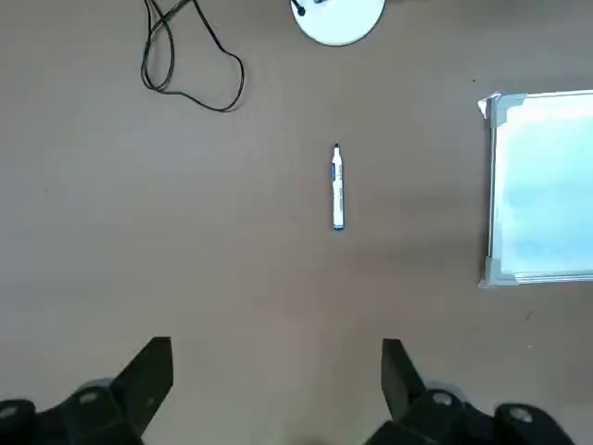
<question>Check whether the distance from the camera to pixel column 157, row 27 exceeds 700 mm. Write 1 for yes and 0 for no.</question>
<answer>0</answer>
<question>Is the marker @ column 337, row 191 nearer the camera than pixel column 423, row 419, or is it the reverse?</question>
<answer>pixel column 423, row 419</answer>
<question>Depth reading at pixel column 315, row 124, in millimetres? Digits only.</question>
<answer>564</answer>
